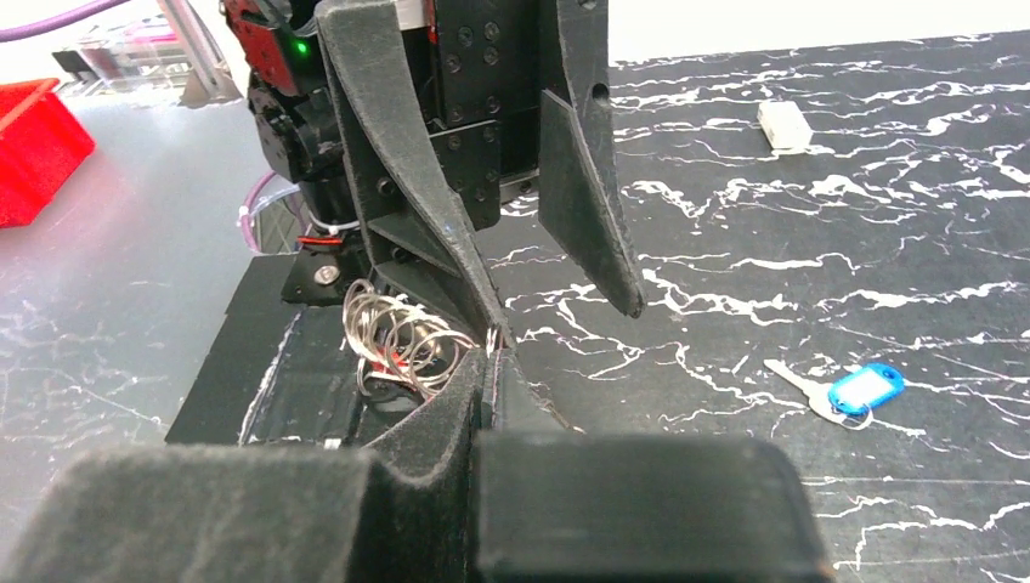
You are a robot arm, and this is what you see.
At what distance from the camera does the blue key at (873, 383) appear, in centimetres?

31 centimetres

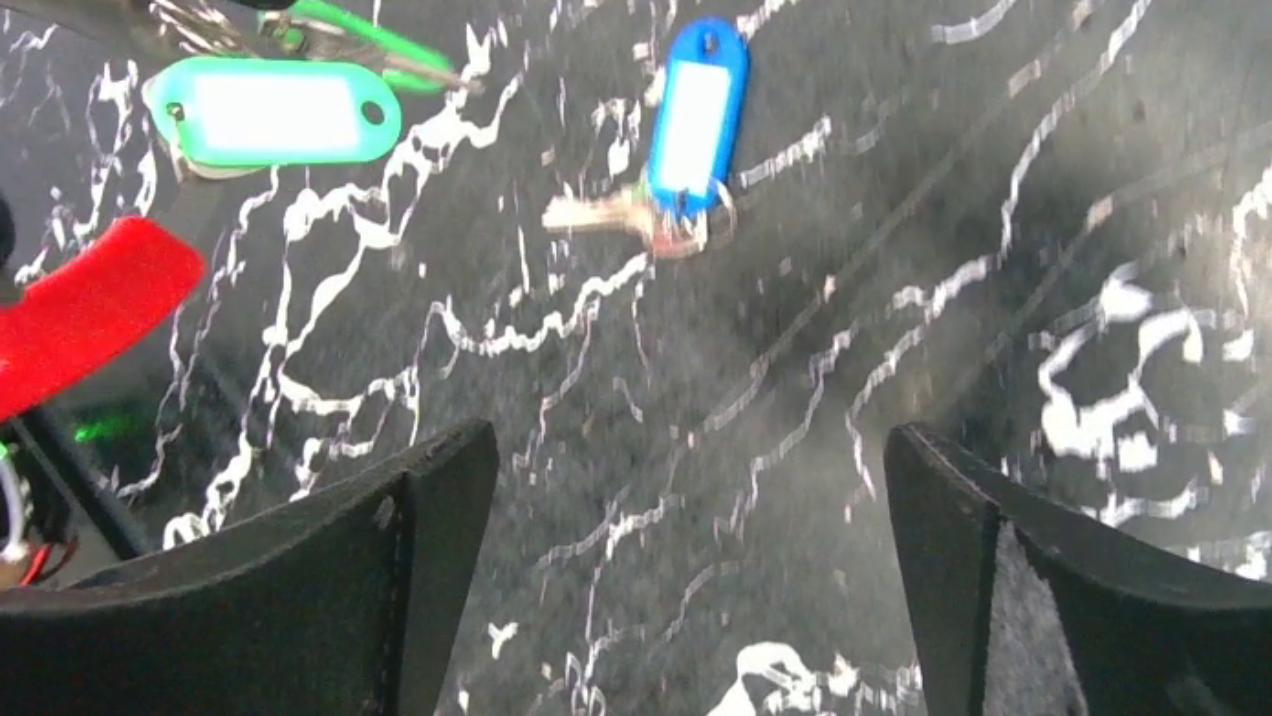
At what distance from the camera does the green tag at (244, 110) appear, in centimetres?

15 centimetres

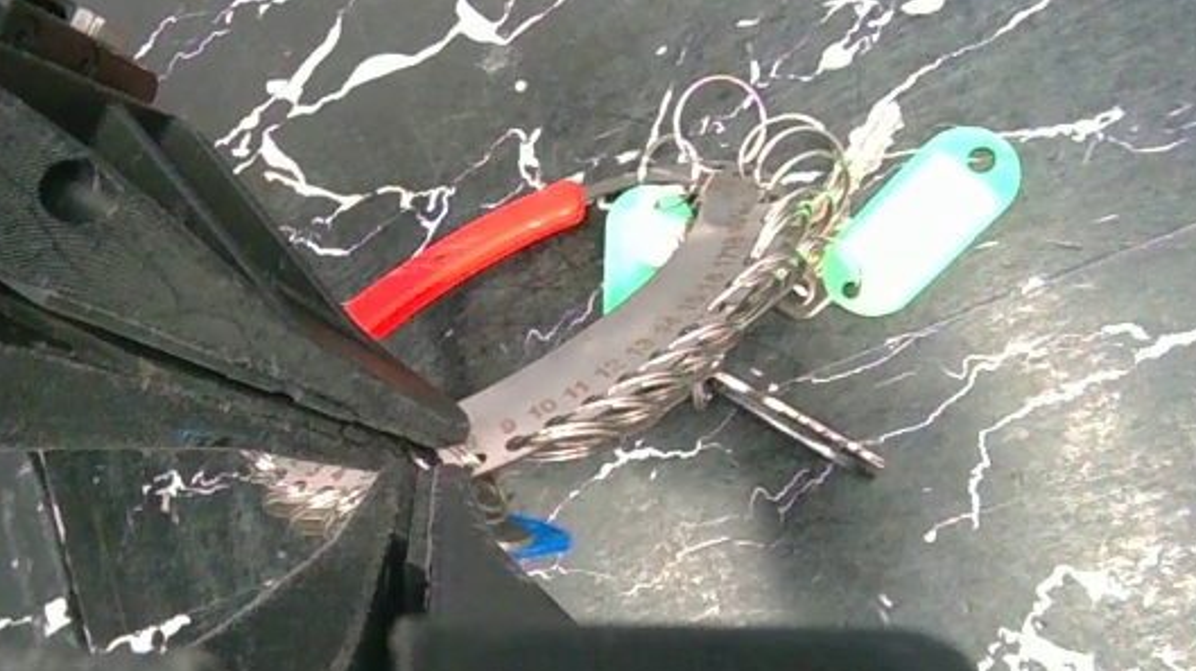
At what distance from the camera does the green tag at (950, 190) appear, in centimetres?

22 centimetres

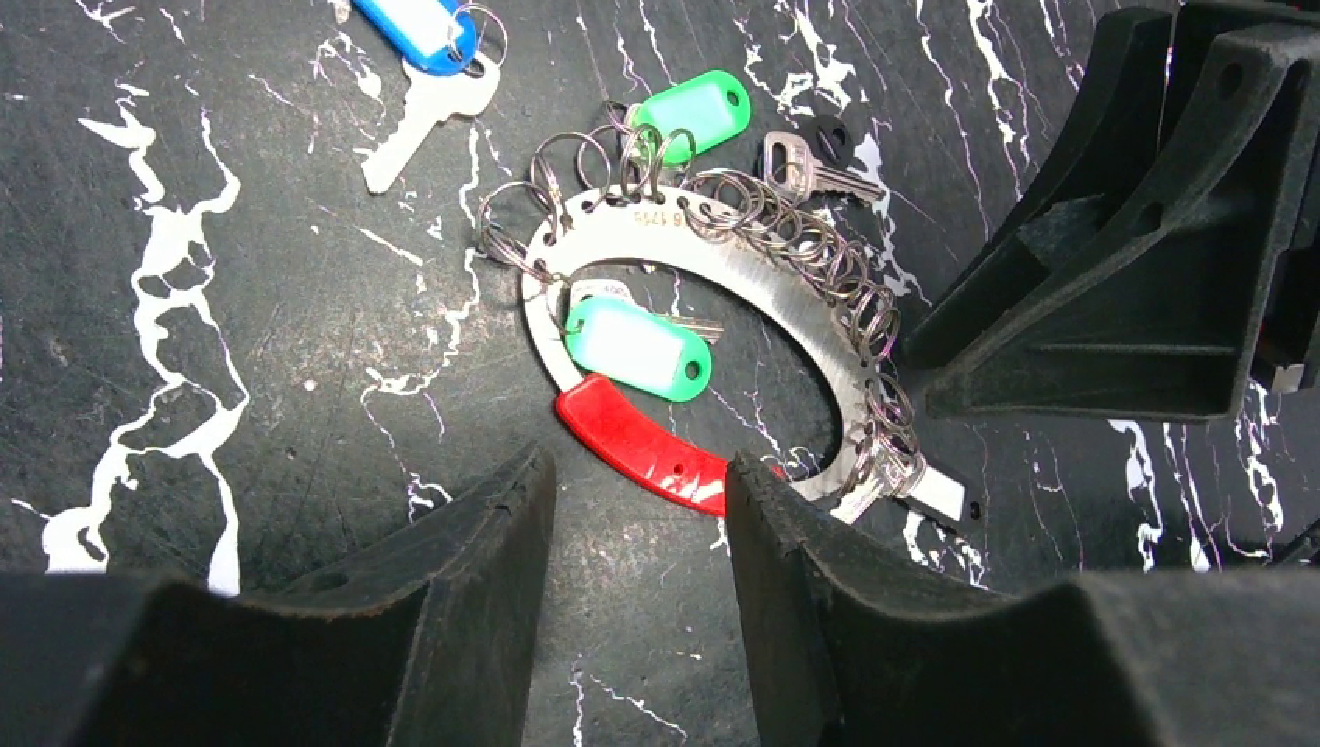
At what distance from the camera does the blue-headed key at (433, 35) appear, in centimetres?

18 centimetres

